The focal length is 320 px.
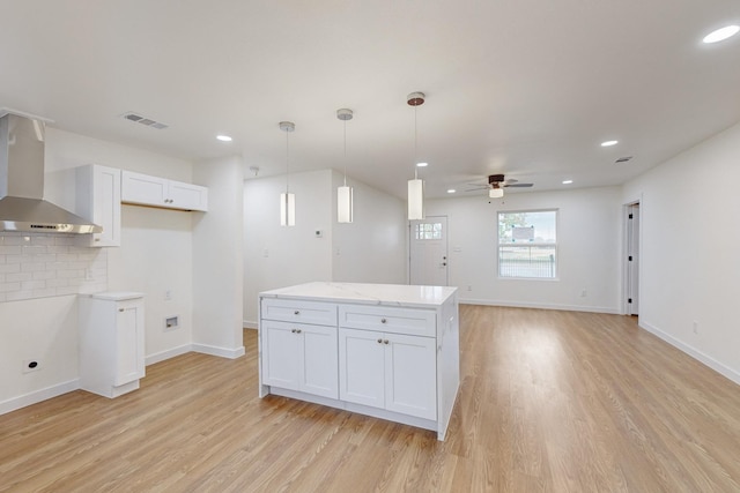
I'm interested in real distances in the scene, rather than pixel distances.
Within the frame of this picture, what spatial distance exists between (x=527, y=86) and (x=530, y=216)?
5.14m

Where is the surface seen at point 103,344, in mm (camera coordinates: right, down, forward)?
(-2492, 919, 2969)

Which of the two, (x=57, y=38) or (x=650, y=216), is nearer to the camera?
(x=57, y=38)

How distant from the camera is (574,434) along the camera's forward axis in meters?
2.26

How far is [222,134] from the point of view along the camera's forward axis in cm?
328

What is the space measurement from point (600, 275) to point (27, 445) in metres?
8.12

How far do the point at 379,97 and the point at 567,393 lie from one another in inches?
120

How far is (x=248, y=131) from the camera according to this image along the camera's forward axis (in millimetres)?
3184

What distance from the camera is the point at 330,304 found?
257 cm

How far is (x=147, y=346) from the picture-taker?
371cm

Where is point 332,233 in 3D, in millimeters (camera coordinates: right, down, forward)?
(-541, -183, 4574)

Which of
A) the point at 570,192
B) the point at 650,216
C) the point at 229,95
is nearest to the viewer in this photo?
the point at 229,95

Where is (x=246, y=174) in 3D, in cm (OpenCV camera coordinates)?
(-190, -111, 490)

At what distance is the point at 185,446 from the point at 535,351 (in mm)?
3844

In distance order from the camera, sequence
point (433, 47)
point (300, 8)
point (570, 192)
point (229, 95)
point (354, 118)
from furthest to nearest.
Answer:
point (570, 192) → point (354, 118) → point (229, 95) → point (433, 47) → point (300, 8)

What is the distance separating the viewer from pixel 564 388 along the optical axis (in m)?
2.98

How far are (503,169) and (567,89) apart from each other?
8.21 ft

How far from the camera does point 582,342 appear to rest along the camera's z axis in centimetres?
439

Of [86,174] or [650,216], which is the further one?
[650,216]

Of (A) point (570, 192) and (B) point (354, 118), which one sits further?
(A) point (570, 192)

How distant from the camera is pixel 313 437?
228cm

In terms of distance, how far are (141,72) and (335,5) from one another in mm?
1466

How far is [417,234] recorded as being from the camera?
7965 mm
